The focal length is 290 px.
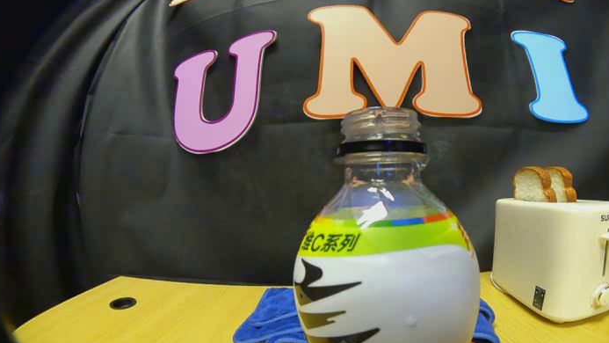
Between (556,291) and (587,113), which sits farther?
(587,113)

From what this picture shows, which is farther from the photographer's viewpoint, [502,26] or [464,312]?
[502,26]

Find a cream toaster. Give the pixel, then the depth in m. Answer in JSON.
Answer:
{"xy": [561, 256], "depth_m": 0.205}

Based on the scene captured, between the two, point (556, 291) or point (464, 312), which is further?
point (556, 291)

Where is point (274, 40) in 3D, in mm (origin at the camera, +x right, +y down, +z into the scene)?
(-101, -365, 628)

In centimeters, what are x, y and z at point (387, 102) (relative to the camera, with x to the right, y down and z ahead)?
(16.3, -16.8, 55.4)

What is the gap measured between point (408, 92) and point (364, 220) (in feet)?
1.834

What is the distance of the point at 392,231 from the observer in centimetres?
7.5

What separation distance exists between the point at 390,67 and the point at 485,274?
547 millimetres

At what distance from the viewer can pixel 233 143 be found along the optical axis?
2.105ft

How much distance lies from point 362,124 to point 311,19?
648 mm

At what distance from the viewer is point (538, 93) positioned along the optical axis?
46.9 centimetres

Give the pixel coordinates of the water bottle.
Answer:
[387, 290]

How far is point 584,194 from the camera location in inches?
15.37

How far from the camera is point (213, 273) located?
2.136 feet

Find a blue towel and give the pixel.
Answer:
[272,324]

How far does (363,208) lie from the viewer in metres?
0.084

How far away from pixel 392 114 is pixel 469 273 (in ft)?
0.221

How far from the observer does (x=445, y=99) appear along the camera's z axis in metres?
0.532

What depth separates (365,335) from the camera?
67 mm
